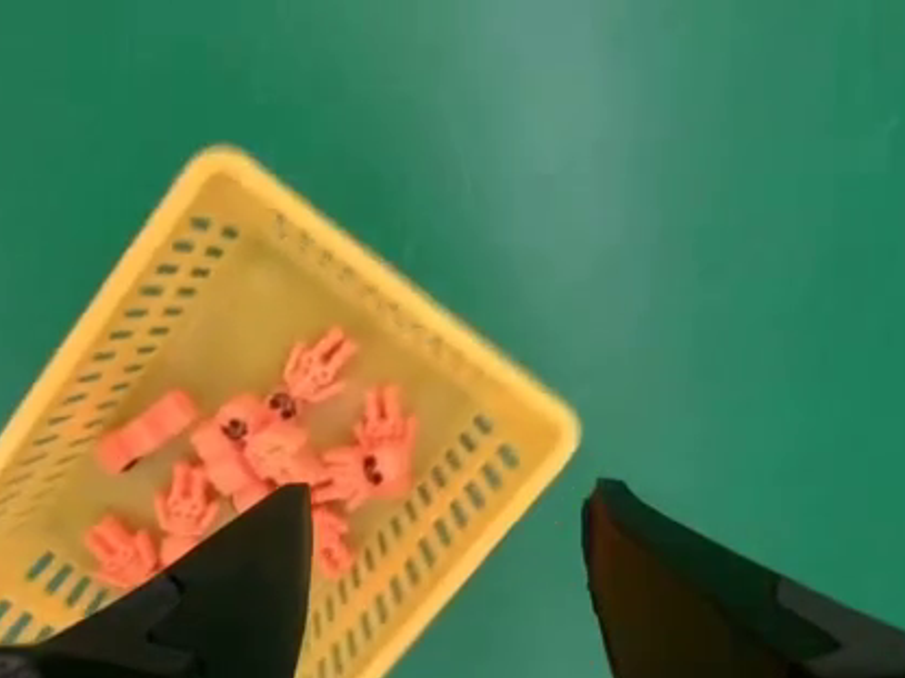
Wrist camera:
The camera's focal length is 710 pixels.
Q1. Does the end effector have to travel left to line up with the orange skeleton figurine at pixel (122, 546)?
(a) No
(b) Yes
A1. (b) Yes

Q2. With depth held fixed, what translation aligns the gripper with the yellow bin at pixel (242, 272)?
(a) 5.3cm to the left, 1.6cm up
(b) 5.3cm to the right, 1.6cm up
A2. (a) 5.3cm to the left, 1.6cm up

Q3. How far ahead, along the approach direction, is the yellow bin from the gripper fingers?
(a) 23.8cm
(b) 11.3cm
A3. (b) 11.3cm

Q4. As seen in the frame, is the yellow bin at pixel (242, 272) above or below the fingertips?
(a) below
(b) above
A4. (b) above

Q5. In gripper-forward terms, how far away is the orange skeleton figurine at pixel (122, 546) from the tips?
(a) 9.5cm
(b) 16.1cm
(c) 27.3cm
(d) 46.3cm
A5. (a) 9.5cm

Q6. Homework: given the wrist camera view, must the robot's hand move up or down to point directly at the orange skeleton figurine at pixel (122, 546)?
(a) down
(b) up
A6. (a) down

